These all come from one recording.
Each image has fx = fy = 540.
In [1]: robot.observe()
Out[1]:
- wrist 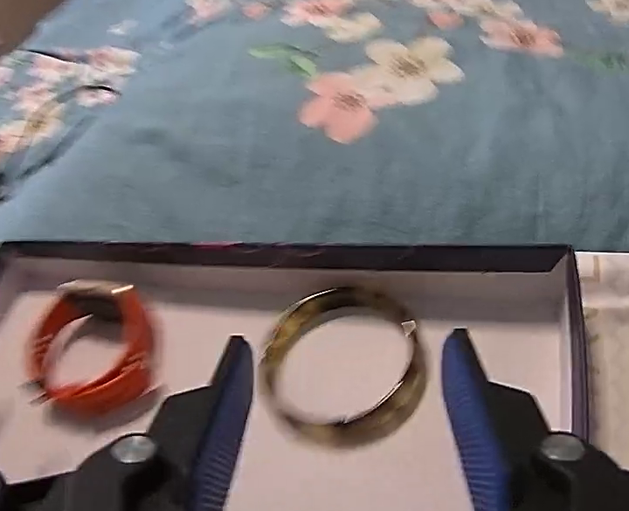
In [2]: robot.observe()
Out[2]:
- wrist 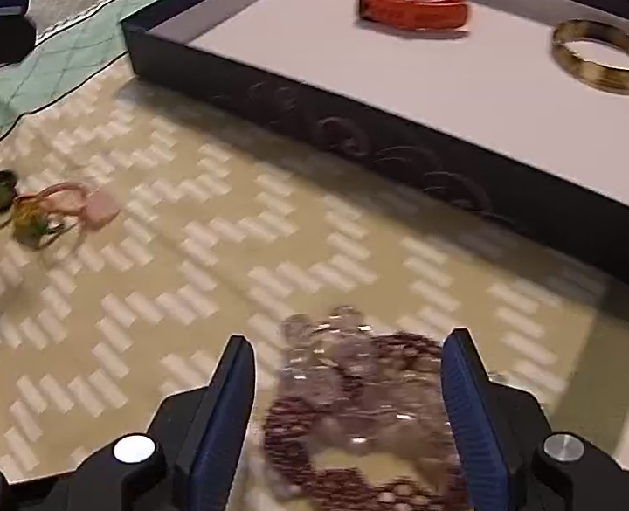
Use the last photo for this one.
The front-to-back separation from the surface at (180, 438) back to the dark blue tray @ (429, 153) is 9.4 cm.
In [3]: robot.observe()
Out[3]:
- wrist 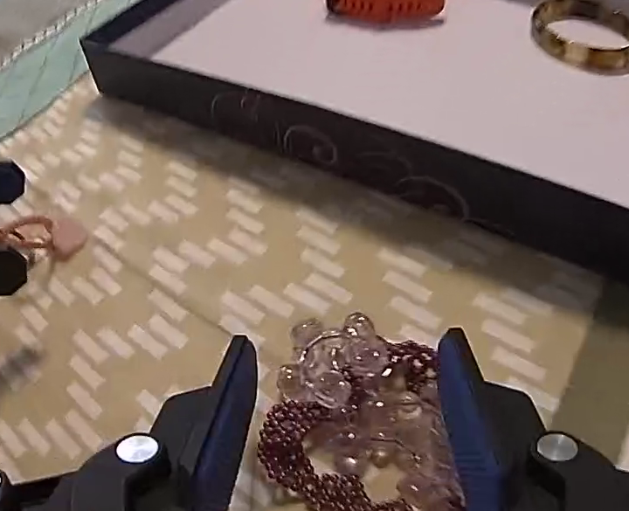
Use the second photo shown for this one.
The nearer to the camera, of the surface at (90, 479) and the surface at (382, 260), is the surface at (90, 479).
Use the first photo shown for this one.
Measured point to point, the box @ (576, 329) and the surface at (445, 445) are 5.7 cm apart.
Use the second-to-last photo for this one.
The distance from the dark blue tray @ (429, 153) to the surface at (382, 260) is 4.1 cm.
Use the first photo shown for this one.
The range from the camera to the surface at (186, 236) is 42.1 cm.
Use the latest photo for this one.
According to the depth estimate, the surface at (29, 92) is 27.3 cm from the camera.
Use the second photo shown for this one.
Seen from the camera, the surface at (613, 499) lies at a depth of 6.3 cm.
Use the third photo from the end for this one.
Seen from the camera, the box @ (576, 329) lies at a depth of 15.4 cm.
